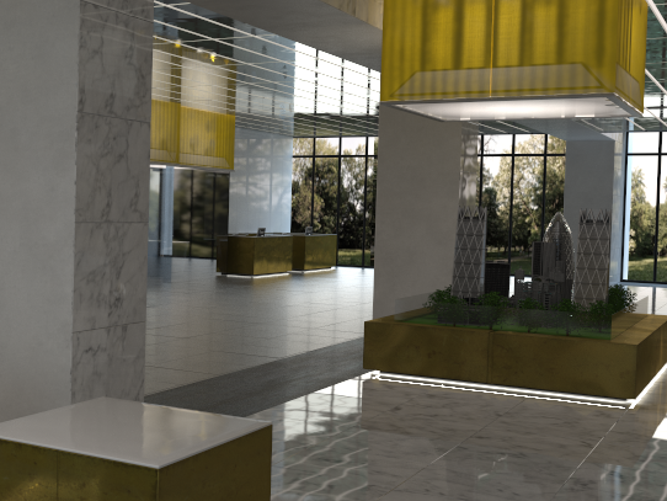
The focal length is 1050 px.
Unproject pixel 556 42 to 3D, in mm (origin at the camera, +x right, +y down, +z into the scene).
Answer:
(2884, -2829, 15740)

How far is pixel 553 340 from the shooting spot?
1620 centimetres

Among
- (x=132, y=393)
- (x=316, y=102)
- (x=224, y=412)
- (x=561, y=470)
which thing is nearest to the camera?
(x=132, y=393)

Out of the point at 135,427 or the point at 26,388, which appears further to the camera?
the point at 26,388

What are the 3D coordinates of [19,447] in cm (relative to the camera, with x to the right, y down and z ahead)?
(-177, 115, 585)

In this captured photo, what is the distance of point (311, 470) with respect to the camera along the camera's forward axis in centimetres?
1060

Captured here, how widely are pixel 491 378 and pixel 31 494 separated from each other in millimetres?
11338

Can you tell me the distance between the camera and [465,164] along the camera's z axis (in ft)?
74.1

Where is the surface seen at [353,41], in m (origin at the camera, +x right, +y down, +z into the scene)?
(0.30, -3.49, 18.37)

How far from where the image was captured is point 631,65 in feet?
56.2

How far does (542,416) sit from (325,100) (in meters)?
20.2

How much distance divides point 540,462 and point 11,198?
20.0 ft

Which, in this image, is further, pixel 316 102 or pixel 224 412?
pixel 316 102

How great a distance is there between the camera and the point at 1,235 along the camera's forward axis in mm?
9533

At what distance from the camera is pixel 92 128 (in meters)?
9.48

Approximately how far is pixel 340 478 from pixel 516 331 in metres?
6.81

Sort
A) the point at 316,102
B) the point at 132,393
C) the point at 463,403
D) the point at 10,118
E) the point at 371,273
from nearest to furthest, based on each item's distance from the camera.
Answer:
the point at 10,118 → the point at 132,393 → the point at 463,403 → the point at 316,102 → the point at 371,273

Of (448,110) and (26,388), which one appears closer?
(26,388)

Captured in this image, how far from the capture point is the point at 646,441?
1350 centimetres

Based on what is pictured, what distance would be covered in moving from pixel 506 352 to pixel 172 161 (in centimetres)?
1954

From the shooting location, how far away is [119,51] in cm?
987

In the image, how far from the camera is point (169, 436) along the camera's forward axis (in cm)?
629

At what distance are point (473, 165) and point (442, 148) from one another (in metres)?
1.12
